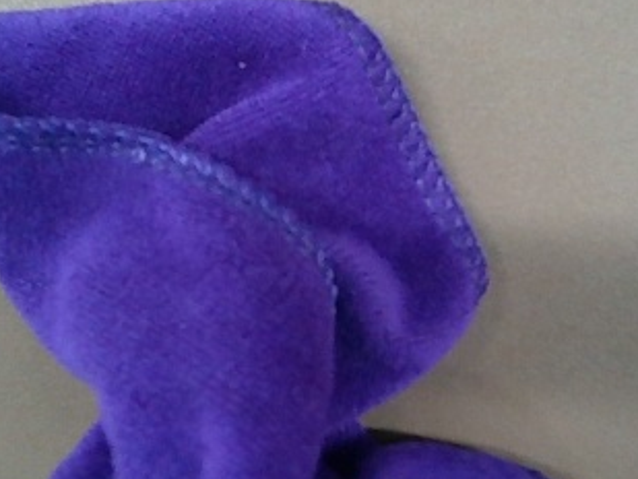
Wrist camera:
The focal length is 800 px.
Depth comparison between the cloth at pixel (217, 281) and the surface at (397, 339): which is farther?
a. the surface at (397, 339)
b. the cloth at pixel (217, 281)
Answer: a
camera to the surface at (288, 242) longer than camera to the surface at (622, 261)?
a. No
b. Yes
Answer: a
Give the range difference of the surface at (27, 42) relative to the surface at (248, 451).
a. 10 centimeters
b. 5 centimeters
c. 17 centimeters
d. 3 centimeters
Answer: d
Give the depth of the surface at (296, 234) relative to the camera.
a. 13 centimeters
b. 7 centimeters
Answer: a
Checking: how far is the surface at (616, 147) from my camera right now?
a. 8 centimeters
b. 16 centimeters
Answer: b
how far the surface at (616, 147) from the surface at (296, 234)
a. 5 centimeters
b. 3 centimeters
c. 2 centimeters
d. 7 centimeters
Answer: d
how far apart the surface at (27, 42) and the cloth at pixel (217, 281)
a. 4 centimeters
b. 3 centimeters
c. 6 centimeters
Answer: c
